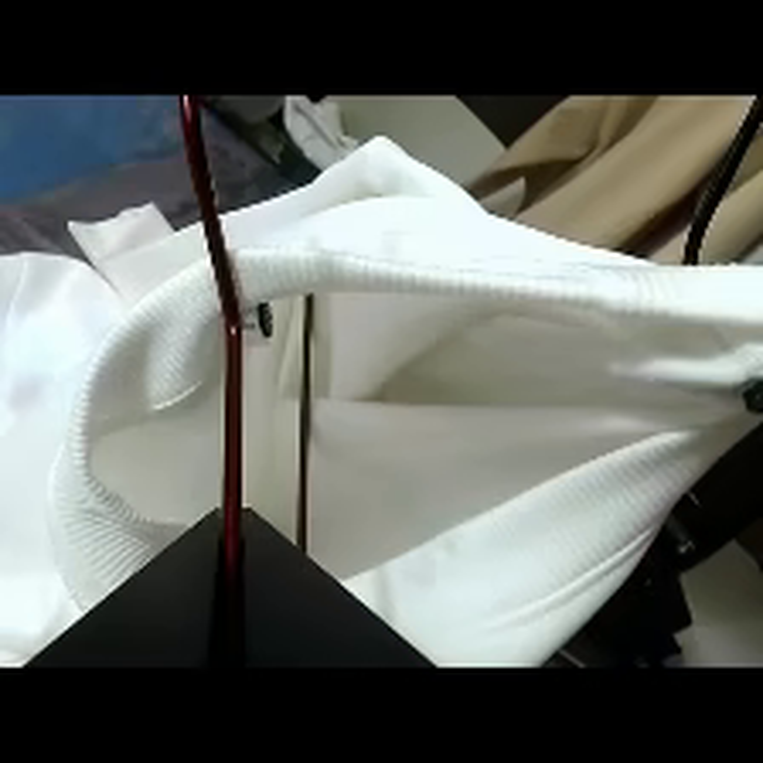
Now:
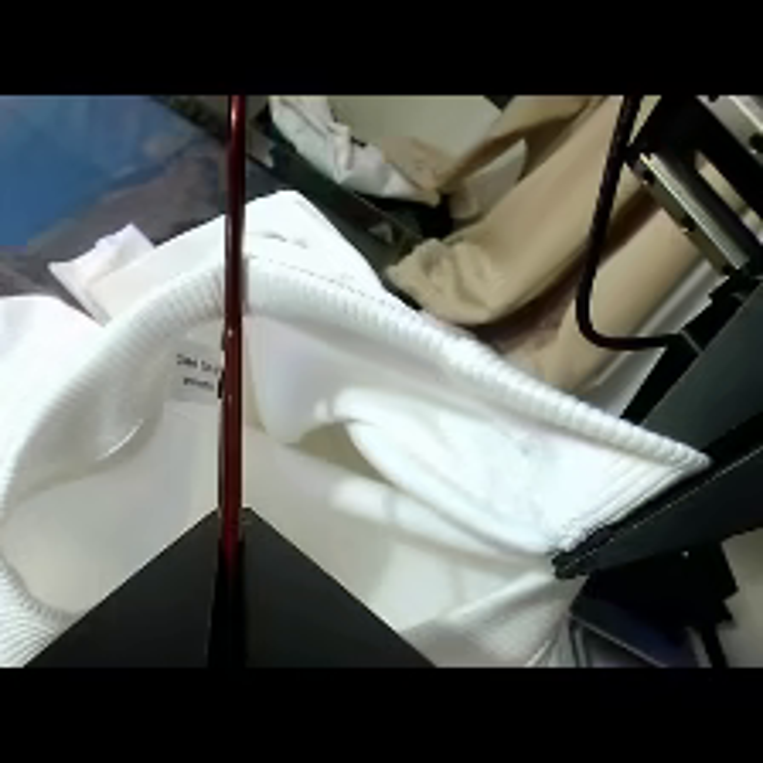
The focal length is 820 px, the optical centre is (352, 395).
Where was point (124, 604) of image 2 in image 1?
on the gripper
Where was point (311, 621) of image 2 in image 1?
on the gripper
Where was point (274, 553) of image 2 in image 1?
on the gripper
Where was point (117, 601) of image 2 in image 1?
on the gripper
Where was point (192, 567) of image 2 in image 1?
on the gripper
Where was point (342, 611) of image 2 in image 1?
on the gripper
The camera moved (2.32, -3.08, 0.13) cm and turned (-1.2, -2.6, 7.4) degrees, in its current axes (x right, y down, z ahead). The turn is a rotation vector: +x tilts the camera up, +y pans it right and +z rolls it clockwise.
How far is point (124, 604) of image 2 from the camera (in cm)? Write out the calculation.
Same point in image 1: it moves with the camera, so can't triangulate
Estimated depth ≈ 11.5 cm
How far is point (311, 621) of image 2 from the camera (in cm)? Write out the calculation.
Same point in image 1: it moves with the camera, so can't triangulate
Estimated depth ≈ 11.1 cm
